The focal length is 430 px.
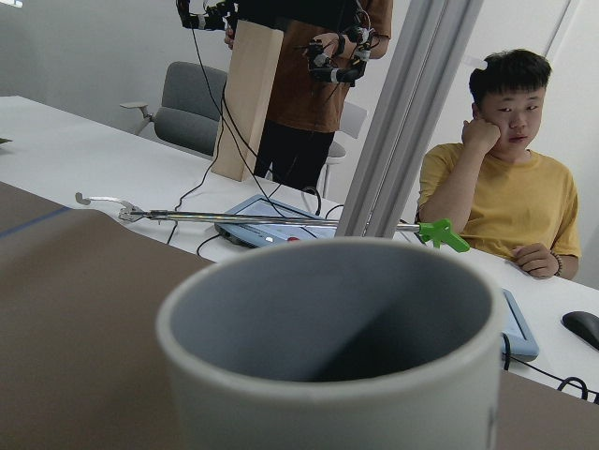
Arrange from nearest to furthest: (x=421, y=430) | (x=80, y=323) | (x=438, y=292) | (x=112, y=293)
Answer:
(x=421, y=430)
(x=438, y=292)
(x=80, y=323)
(x=112, y=293)

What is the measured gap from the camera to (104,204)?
2.785ft

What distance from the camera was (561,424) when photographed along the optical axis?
454mm

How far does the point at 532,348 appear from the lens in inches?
28.38

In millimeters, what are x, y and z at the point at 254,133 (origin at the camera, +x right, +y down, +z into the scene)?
(-125, -242, 1164)

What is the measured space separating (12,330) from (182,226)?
489 mm

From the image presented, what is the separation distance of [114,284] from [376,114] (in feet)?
1.101

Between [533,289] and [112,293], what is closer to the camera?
[112,293]

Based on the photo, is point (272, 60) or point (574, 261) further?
point (574, 261)

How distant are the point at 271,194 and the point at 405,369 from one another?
100.2 centimetres

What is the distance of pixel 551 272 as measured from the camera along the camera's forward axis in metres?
1.114

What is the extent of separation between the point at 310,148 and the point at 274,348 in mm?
1414

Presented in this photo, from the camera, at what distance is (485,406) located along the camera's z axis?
3.72 inches

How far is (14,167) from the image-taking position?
911 mm

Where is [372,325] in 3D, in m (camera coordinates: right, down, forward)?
(0.025, 0.035, 0.150)

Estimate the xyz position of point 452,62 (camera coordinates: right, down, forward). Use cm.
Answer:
(14.1, -15.0, 40.2)

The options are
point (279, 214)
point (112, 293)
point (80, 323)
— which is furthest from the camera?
point (279, 214)

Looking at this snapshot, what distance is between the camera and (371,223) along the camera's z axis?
472 mm

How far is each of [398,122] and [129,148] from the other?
3.175 feet

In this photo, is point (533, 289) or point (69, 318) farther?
point (533, 289)

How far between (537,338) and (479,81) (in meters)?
0.691

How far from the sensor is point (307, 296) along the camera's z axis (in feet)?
0.485

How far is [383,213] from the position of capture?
46.6 cm
